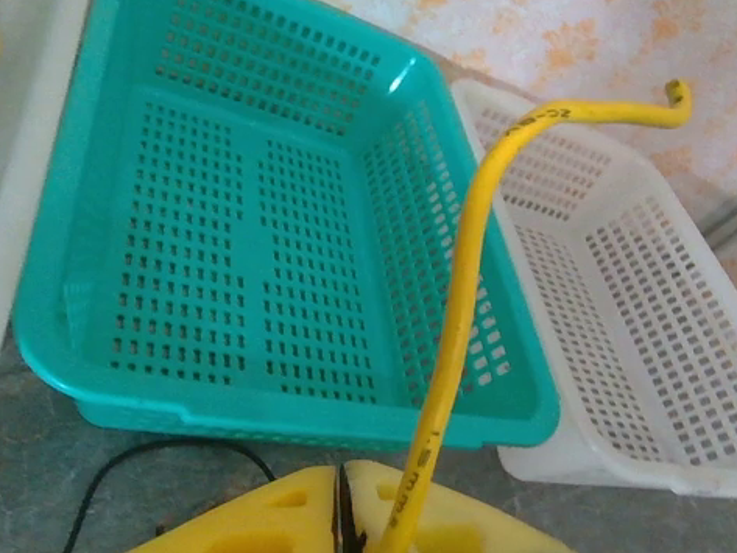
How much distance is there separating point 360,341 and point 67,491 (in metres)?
0.205

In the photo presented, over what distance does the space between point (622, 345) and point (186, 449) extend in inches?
16.49

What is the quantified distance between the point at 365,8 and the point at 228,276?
249 millimetres

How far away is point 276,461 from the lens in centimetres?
34.3

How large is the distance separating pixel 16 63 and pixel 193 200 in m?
0.139

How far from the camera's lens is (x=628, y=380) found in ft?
1.813

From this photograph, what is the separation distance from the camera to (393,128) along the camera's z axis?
0.513 meters

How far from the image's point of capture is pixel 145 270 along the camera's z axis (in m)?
0.369

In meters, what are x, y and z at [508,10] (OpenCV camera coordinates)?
(0.116, -0.221, 0.507)

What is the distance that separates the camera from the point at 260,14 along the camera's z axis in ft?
1.493

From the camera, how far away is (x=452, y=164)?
443 millimetres

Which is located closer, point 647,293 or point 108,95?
point 108,95

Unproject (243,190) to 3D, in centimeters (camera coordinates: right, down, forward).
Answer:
(-9.3, -6.4, 45.4)

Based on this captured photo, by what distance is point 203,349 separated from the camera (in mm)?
357

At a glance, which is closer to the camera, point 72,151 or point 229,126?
point 72,151

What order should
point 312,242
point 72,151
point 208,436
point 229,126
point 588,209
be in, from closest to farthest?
1. point 72,151
2. point 208,436
3. point 312,242
4. point 229,126
5. point 588,209

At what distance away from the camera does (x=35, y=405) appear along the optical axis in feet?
0.969

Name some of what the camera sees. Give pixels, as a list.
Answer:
- yellow cable (457, 315)
